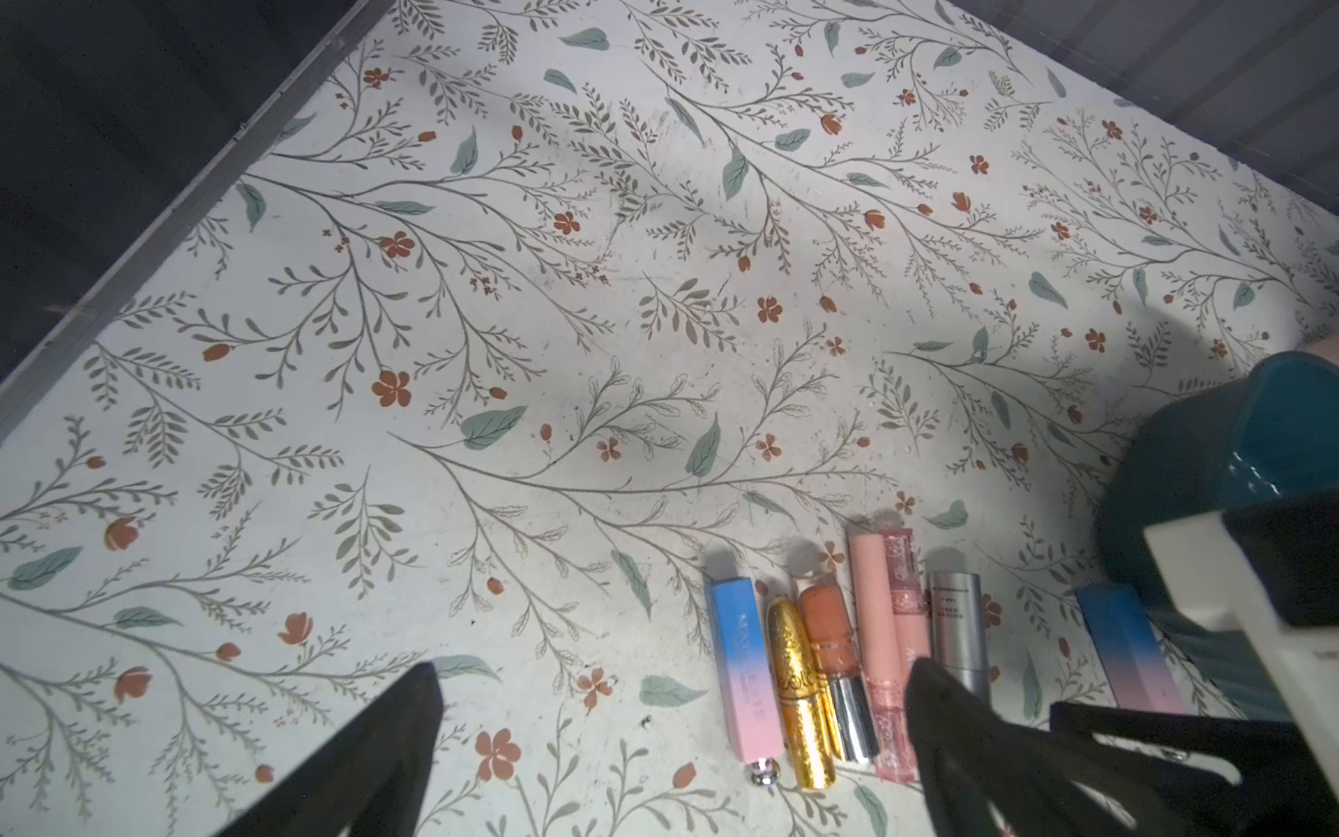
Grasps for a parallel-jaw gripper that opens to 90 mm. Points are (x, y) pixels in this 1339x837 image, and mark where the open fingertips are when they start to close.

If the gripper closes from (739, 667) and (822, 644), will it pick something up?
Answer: No

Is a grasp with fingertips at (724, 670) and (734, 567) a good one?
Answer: No

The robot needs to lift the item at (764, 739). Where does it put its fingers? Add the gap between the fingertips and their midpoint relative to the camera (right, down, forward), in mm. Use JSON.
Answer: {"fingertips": [[729, 566], [740, 792]], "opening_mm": 90, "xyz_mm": [31, 112, 221]}

